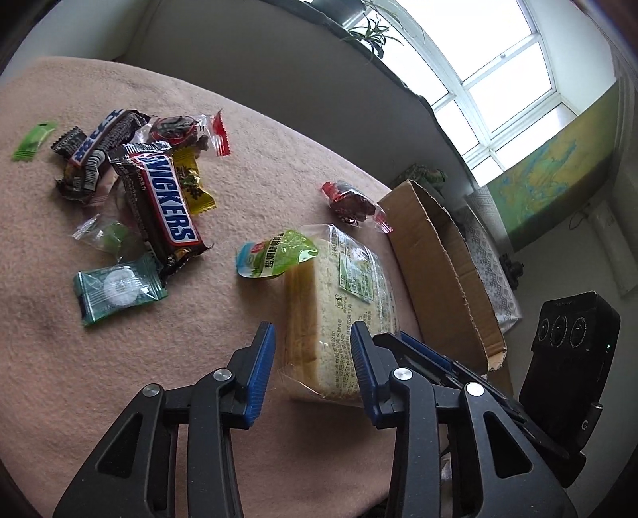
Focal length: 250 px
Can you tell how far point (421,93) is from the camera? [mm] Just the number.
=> 1272
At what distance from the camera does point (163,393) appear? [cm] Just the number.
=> 6.4
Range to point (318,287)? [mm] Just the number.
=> 134
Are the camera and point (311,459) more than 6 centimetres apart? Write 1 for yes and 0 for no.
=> 1
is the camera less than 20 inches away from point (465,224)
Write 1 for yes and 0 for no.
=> 0
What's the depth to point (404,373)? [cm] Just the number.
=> 7.7
